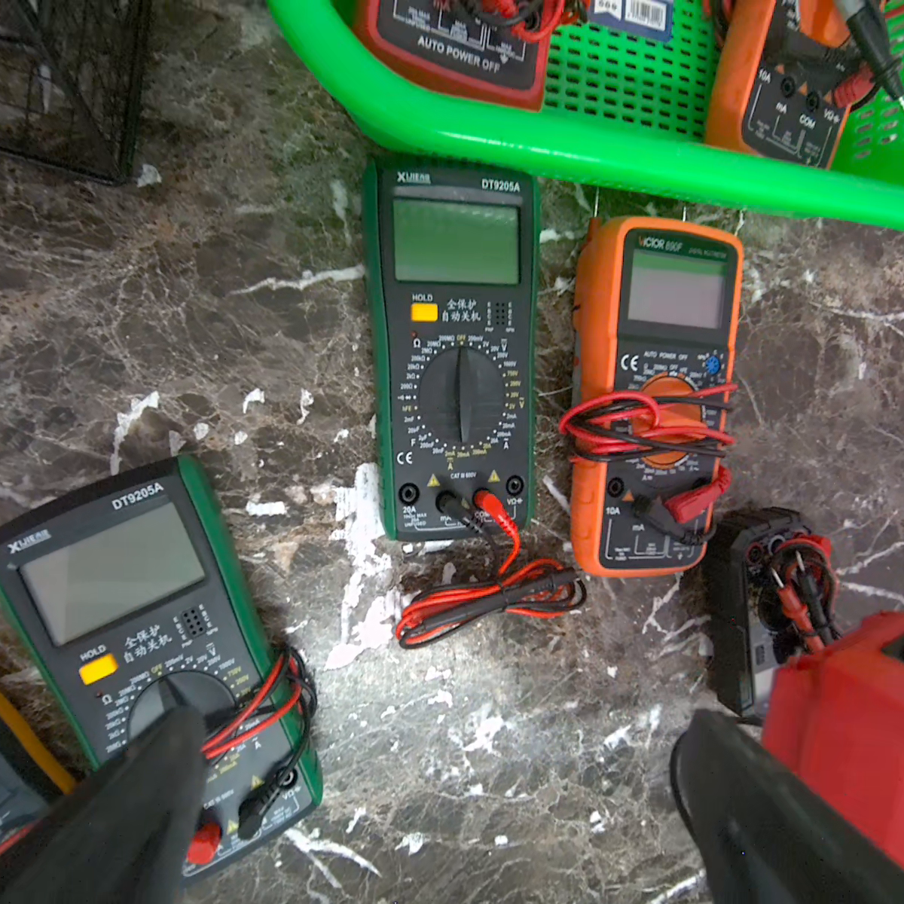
* **in-hand camera vertical offset from the tool axis to the orange multimeter at (657, 287):** 0.042 m up
* **claw tip to the green multimeter at (451, 221) distance:** 0.210 m
* **estimated depth of the orange multimeter at (657, 287):** 0.253 m
* **the orange multimeter at (657, 287) left or right of hand:** right
